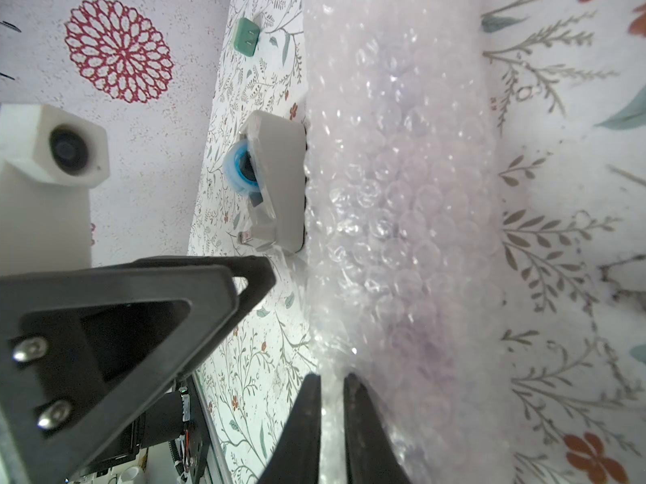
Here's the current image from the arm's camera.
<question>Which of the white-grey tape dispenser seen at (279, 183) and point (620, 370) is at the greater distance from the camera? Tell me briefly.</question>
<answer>The white-grey tape dispenser seen at (279, 183), I'd say.</answer>
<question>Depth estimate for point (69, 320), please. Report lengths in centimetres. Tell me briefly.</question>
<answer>Maybe 8.7cm.</answer>
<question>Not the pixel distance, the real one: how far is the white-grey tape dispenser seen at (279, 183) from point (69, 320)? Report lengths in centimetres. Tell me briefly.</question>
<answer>Around 16.6cm.</answer>
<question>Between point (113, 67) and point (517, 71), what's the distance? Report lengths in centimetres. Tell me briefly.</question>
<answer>Somewhere around 70.9cm.</answer>
